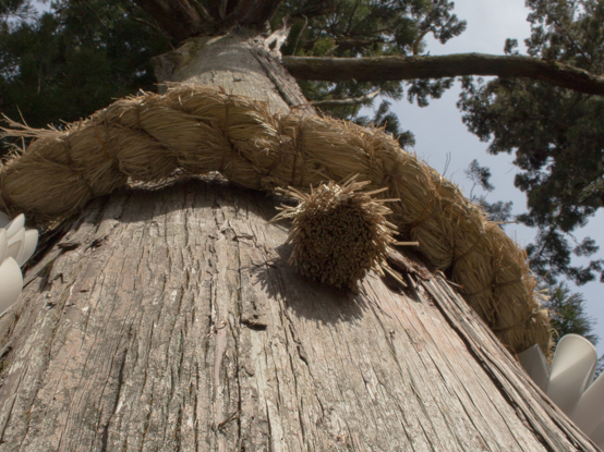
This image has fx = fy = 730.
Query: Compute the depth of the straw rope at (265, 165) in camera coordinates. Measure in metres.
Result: 1.626 m
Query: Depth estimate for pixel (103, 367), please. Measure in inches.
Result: 45.4 in
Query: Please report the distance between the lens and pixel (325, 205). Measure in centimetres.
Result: 138.0 cm
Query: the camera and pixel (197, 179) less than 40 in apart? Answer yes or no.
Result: no
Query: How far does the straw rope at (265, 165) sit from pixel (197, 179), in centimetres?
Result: 19.0 cm
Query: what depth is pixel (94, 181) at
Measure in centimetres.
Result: 170.2 cm
